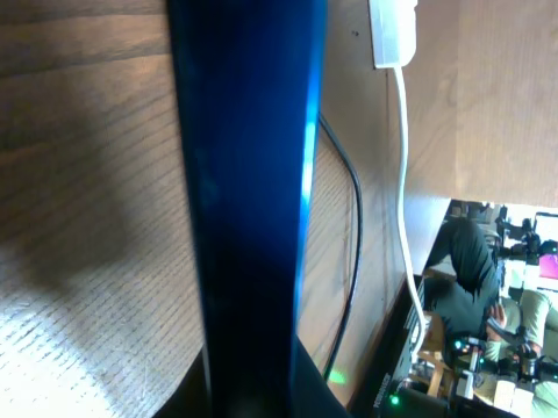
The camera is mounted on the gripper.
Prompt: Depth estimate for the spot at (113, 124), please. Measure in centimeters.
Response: 13.8 cm.

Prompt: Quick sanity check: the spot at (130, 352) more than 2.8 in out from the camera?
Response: Yes.

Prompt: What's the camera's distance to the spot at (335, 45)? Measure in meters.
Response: 0.288 m.

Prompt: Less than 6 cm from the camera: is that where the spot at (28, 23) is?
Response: No.

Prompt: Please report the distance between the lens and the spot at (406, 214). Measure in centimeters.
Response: 52.6 cm.

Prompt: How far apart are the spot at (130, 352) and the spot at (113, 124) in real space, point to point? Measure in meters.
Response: 0.095 m.

